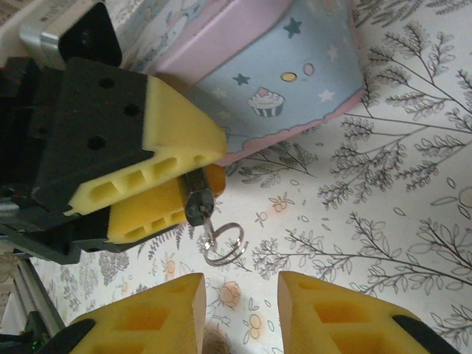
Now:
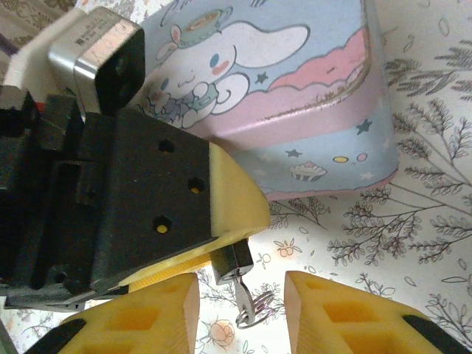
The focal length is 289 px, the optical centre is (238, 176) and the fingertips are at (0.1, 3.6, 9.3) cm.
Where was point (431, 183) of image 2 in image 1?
[413, 107]
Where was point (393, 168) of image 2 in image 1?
[355, 85]
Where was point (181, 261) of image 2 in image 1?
[137, 190]
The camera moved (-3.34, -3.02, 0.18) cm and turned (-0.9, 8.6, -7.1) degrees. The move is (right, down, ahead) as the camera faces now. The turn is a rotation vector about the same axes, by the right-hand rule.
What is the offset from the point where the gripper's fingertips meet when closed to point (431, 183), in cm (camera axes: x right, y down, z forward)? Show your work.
In image 1: (413, 107)
Lens distortion: small
With the camera's turn undone = (413, 107) rotated by (0.9, -8.6, 7.1) degrees = (366, 126)
Shift in x = 366 - 431 = -65 px
Pixels from centre = 366 - 238 = 128 px
Depth = (focal length * move right - pixels from centre * move ahead) / shift = (289 * (-3.34) - 128 * 0.18) / (-65) = (-965.26 - 23.04) / (-65) = -988.3 / (-65) = 15.2 cm
Right of the camera: about 10.3 cm
Down from the camera: about 0.3 cm
Offset = (right, down, depth) - fingertips = (10.3, 0.3, 15.2) - (0.1, 3.6, 9.3) = (10.2, -3.3, 5.9) cm
Between the fingers? no
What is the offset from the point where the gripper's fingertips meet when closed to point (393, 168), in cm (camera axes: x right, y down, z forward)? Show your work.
In image 1: (355, 85)
Lens distortion: small
With the camera's turn undone = (355, 85) rotated by (0.9, -8.6, 7.1) degrees = (318, 97)
Shift in x = 318 - 393 = -75 px
Pixels from centre = 318 - 238 = 80 px
Depth = (focal length * move right - pixels from centre * move ahead) / shift = (289 * (-3.34) - 80 * 0.18) / (-75) = (-965.26 - 14.4) / (-75) = -979.66 / (-75) = 13.1 cm
Right of the camera = (x - centre x) * depth / focal length = (393 - 238) * 13.1 / 289 = 7.0 cm
Down from the camera = (y - centre y) * depth / focal length = (168 - 176) * 13.1 / 289 = -0.4 cm
Offset = (right, down, depth) - fingertips = (7.0, -0.4, 13.1) - (0.1, 3.6, 9.3) = (6.9, -4.0, 3.8) cm
Between the fingers? no
